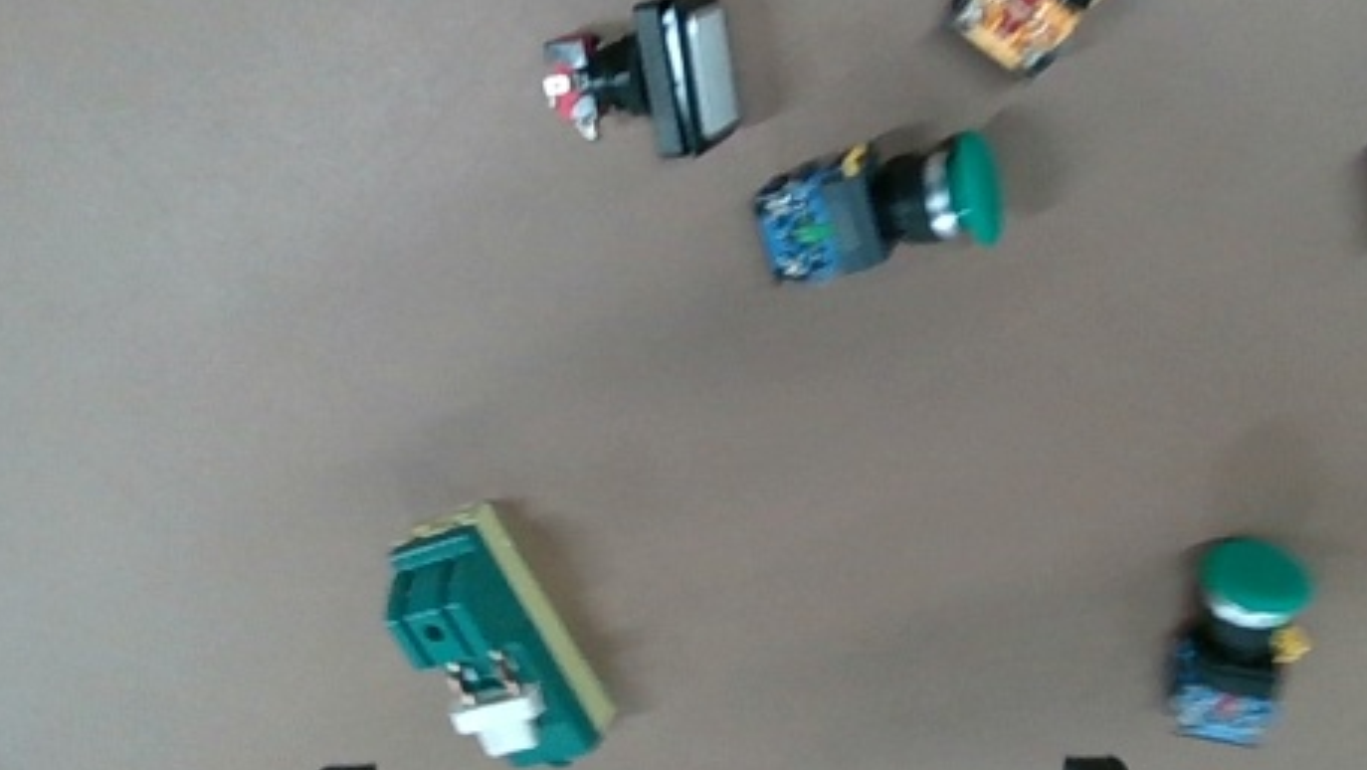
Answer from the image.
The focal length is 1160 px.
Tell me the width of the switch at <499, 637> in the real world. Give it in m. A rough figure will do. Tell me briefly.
The width across the switch at <499, 637> works out to 0.05 metres.
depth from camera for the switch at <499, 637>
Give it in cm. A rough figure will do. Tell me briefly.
The depth of the switch at <499, 637> is 48 centimetres.
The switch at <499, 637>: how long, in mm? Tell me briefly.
The physical length of the switch at <499, 637> comes to roughly 125 millimetres.
